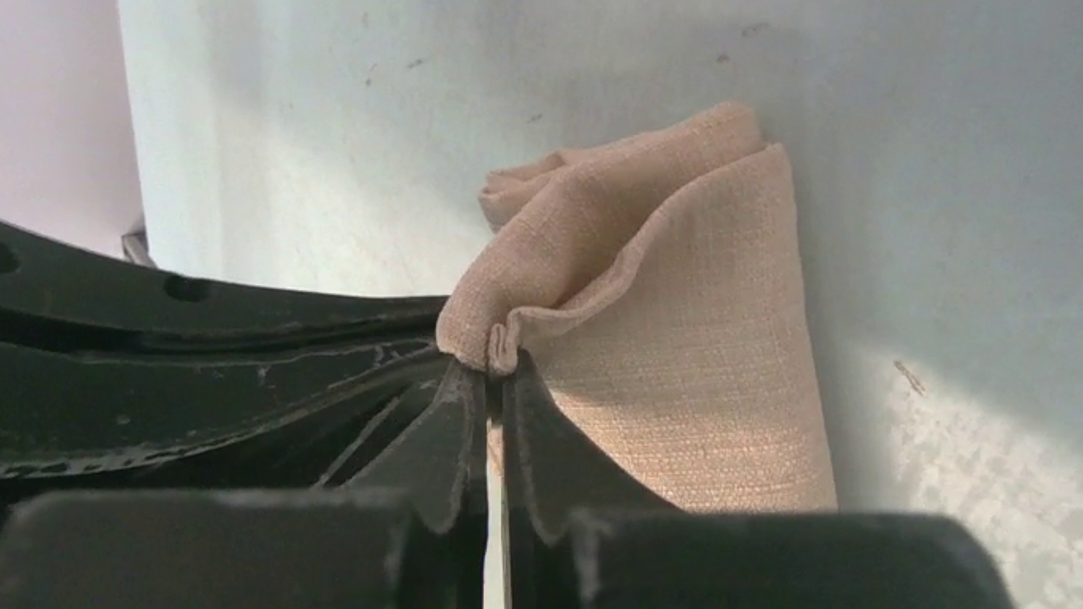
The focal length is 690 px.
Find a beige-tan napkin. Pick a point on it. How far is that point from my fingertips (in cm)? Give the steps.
Where the fingertips would meet: pixel (496, 360), depth: about 14.9 cm
Beige-tan napkin: pixel (630, 278), depth: about 13.6 cm
Ahead = object depth - fingertip depth = 13.6 - 14.9 = -1.3 cm
Right of the fingertips: about 2.7 cm
Down from the fingertips: about -1.8 cm
Distance = sqrt(ahead^2 + right^2 + down^2) = sqrt((-1.3)^2 + 2.7^2 + (-1.8)^2) = 3.5 cm
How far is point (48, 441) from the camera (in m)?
0.101
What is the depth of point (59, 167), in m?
0.586
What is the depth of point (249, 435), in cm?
12.4
